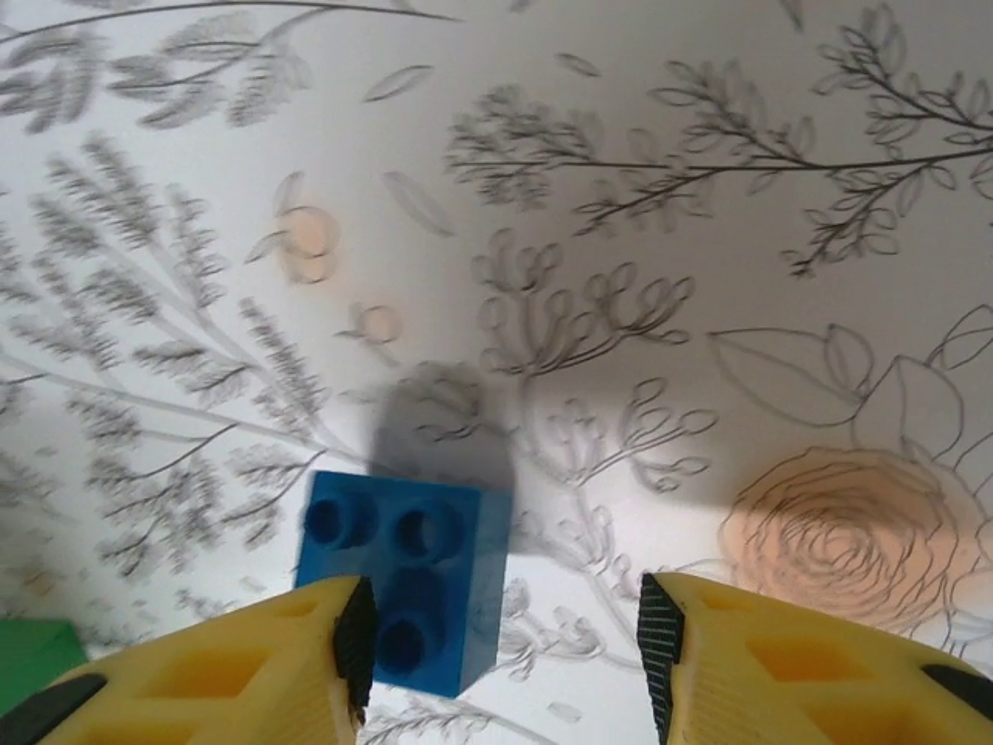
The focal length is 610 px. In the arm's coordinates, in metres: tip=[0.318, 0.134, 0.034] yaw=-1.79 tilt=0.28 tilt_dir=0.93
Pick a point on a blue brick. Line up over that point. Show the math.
Blue brick: at (407, 587)
Spot straight below the gripper: (538, 517)
Gap right in the image ~ -0.019 m
Gap up in the image ~ -0.003 m
Image right, in the arm's axes = (cos(yaw), sin(yaw)) = (cos(-1.79), sin(-1.79)) = (-0.217, -0.976)
Image up, in the arm's axes = (-sin(yaw), cos(yaw)) = (0.976, -0.217)
Move = gap right * image right + gap up * image up = -0.019 * (-0.217, -0.976) + (-0.003) * (0.976, -0.217) = (0.001, 0.019) m
New position = tip + move = (0.318, 0.134) + (0.001, 0.019) = (0.319, 0.153) m
Length of the move = sqrt(0.001**2 + 0.019**2) = 0.019 m
Lined up already (within 0.02 m)? 0.019 < 0.02, so yes
